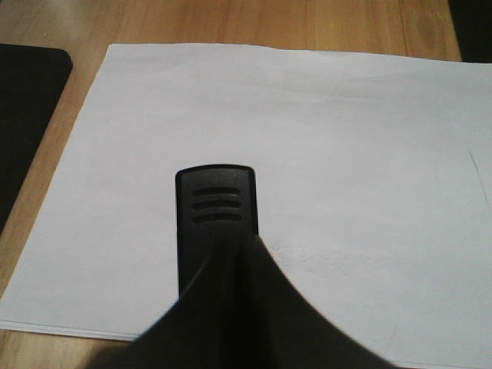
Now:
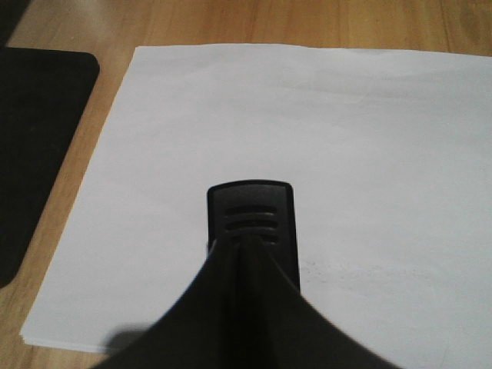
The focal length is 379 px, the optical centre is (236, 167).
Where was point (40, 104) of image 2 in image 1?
[12, 98]
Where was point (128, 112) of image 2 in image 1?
[101, 107]
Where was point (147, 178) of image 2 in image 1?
[119, 171]
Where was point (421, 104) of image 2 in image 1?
[379, 103]
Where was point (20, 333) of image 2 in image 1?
out of view
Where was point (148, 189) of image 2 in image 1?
[120, 181]
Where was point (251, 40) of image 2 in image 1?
[222, 40]
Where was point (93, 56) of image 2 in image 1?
[66, 52]
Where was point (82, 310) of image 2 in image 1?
[53, 298]
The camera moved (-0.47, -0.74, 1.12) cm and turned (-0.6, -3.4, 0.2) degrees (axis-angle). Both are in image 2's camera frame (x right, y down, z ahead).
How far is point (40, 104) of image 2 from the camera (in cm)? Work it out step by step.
In image 1: (12, 98)
Lens distortion: small
Without the rotation = (12, 98) rotated by (0.6, 3.4, -0.2) degrees = (41, 97)
Shift in y = 97 − 104 = -7 px, too small to triangulate
Estimated depth ≈ 28.4 cm
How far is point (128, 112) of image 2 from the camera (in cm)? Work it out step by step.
In image 1: (101, 107)
Lens distortion: small
Without the rotation = (101, 107) rotated by (0.6, 3.4, -0.2) degrees = (125, 105)
Shift in y = 105 − 112 = -7 px, too small to triangulate
Estimated depth ≈ 27.7 cm
